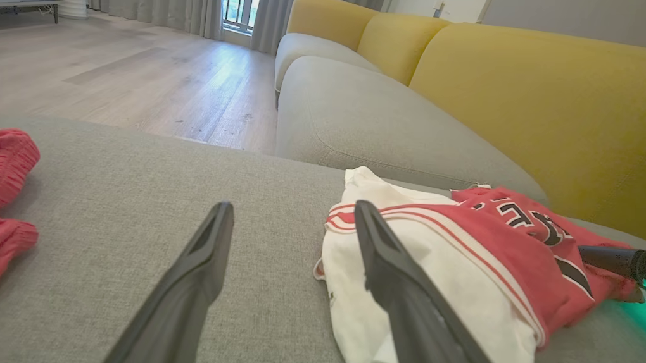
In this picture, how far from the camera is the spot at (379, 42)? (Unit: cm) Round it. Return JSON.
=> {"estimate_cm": 208}
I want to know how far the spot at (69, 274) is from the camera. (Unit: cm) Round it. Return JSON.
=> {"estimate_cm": 16}
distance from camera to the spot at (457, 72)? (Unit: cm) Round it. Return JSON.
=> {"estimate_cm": 123}
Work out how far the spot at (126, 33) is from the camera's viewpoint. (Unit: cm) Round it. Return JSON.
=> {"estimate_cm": 235}
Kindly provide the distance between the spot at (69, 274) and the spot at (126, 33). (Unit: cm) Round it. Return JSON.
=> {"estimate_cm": 292}
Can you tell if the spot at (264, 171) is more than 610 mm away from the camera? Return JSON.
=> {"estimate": false}
